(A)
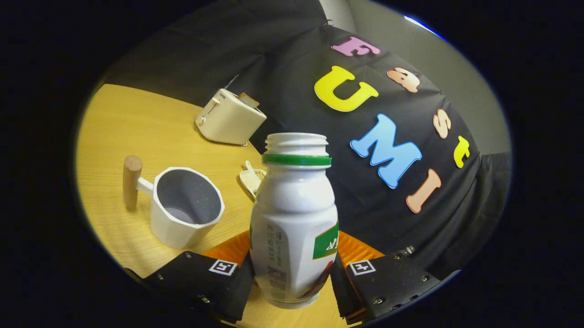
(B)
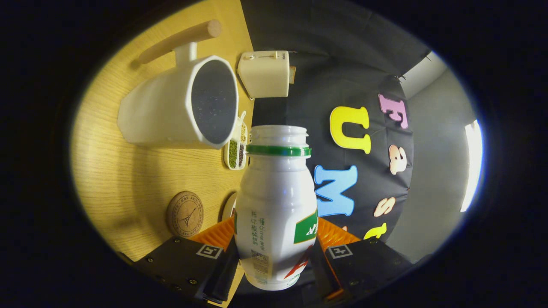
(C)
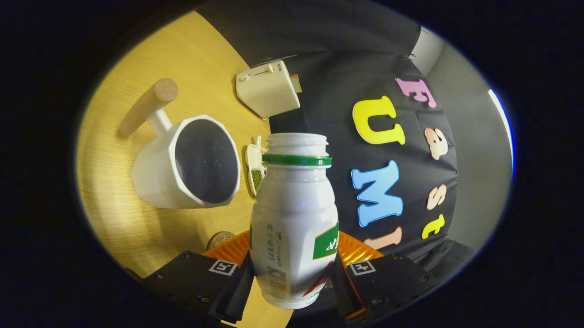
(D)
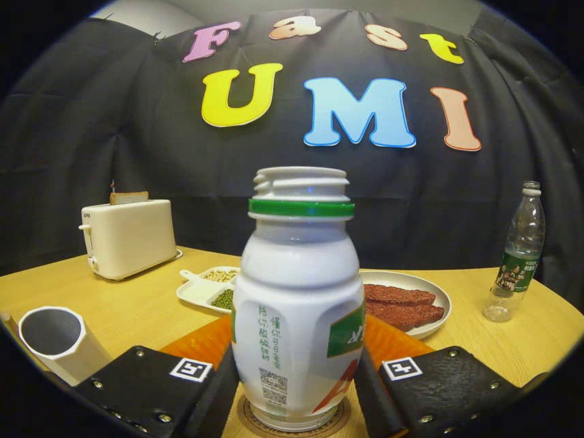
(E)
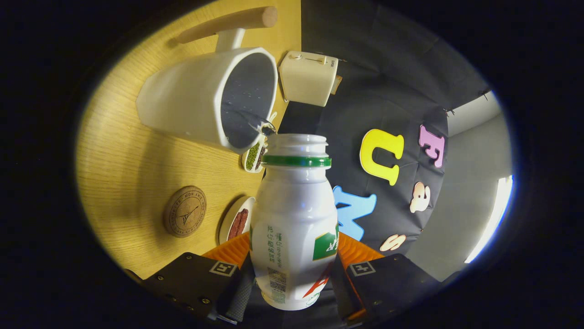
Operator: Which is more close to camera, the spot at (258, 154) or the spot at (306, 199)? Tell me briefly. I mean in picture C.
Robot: The spot at (306, 199), I think.
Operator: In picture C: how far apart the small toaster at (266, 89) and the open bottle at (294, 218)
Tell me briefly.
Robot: Roughly 43 centimeters in a straight line.
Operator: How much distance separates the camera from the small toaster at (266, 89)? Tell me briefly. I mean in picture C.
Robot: About 37 centimeters from the camera.
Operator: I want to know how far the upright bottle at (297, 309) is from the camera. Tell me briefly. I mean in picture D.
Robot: Roughly 7 centimeters from the viewpoint.
